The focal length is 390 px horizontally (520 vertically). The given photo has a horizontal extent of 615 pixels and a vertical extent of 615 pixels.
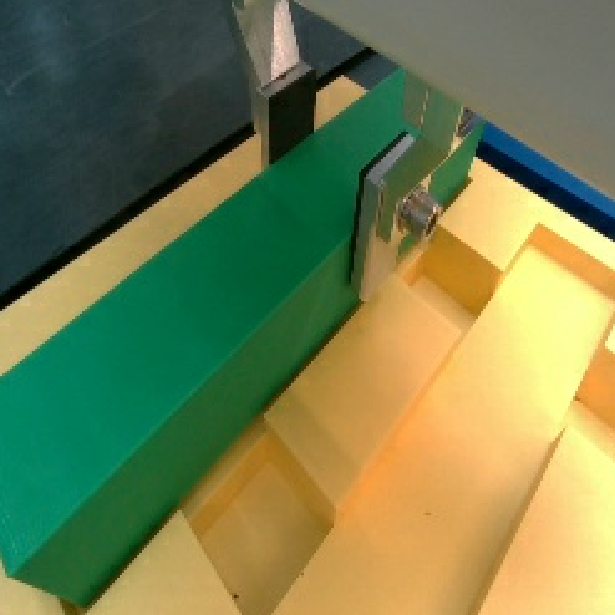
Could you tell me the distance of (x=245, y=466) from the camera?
0.135m

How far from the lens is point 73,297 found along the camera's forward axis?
15.3 cm

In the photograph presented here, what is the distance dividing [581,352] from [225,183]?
0.536 feet

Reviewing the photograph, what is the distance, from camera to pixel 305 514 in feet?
0.448

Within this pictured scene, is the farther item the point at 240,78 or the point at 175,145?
the point at 240,78

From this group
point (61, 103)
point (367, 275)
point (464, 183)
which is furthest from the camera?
point (61, 103)

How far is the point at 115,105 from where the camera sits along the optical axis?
9.74 inches

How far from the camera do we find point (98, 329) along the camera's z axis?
0.101 m

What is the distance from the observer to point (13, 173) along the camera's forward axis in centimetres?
21.8

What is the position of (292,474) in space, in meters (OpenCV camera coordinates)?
(-0.005, 0.043, 0.133)

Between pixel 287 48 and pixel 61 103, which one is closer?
pixel 287 48

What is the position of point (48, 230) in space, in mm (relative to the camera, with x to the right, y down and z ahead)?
(-155, -35, 229)

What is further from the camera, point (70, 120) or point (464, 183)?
point (70, 120)

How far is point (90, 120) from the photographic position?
0.239 metres

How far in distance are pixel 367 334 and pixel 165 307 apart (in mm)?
73

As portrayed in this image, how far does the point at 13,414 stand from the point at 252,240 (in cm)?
6.9

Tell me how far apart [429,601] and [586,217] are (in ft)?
0.609

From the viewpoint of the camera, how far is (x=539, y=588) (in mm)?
105

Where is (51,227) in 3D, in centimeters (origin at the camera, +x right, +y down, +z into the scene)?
(-15.4, -3.6, 22.9)

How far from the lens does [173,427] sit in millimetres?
94

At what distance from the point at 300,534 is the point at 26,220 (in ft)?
0.680

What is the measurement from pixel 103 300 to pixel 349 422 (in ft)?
0.260

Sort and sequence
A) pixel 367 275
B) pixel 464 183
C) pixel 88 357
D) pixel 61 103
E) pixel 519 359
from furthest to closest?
pixel 61 103, pixel 464 183, pixel 519 359, pixel 367 275, pixel 88 357
